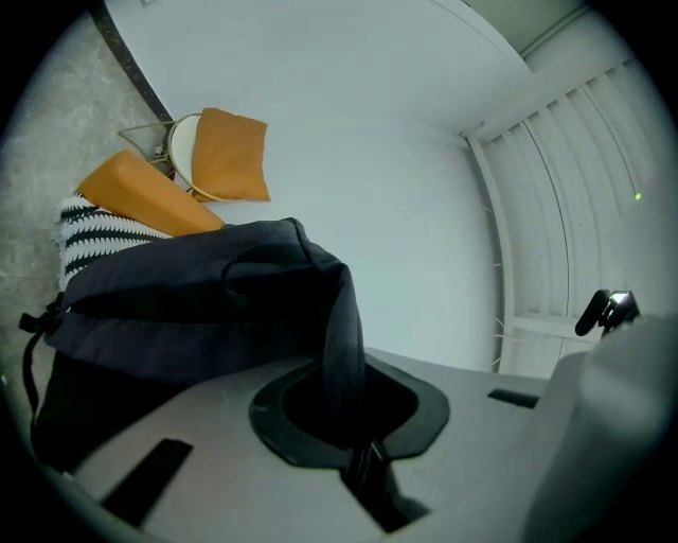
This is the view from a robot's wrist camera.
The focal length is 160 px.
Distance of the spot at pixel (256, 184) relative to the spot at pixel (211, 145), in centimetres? Roughly 29.0 centimetres in a straight line.
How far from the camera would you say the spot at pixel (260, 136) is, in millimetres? About 672 millimetres from the camera.
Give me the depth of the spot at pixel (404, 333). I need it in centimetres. Estimated at 103.0 centimetres.
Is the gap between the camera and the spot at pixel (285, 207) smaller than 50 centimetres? no
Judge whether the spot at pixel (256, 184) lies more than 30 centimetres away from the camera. yes
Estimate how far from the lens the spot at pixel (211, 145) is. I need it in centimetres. Its depth is about 49.7 centimetres.
